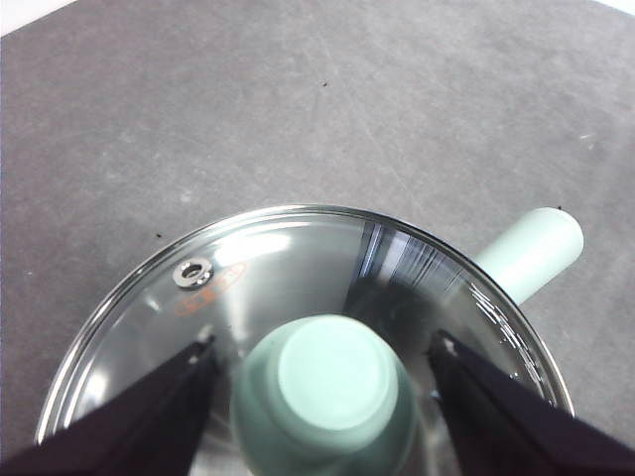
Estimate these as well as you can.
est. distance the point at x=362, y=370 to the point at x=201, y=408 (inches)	1.6
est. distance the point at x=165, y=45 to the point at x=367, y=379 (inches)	18.1
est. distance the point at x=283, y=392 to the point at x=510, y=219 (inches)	12.7
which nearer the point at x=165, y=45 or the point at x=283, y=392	point at x=283, y=392
